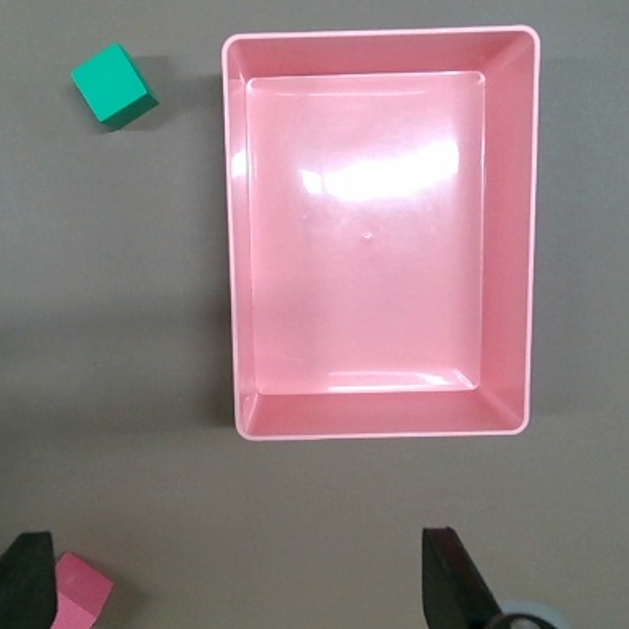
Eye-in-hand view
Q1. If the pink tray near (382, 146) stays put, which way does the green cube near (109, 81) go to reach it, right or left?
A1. Right

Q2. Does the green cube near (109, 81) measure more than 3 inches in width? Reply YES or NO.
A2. NO

